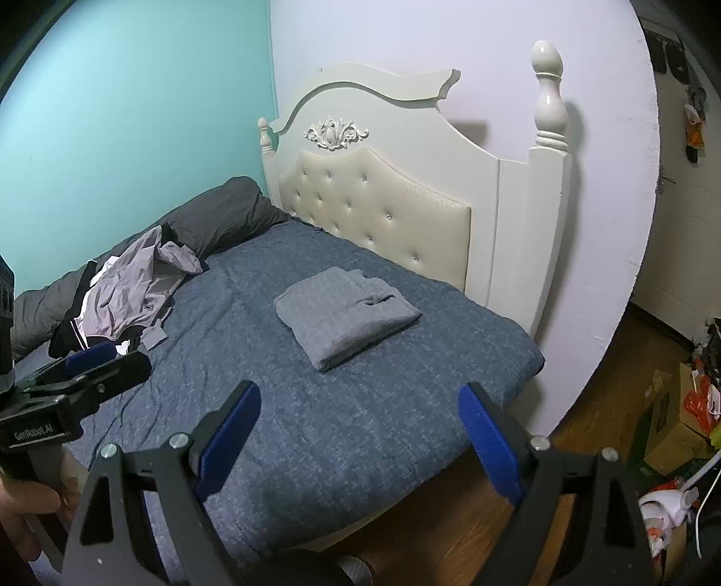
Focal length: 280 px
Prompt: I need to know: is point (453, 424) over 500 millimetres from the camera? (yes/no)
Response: No

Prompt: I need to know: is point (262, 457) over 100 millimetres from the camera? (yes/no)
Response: Yes

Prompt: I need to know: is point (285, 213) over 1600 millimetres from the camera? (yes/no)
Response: No

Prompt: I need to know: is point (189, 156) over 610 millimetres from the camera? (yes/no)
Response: Yes

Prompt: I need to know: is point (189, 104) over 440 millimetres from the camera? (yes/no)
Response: Yes

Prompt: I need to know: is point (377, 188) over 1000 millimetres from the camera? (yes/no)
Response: No

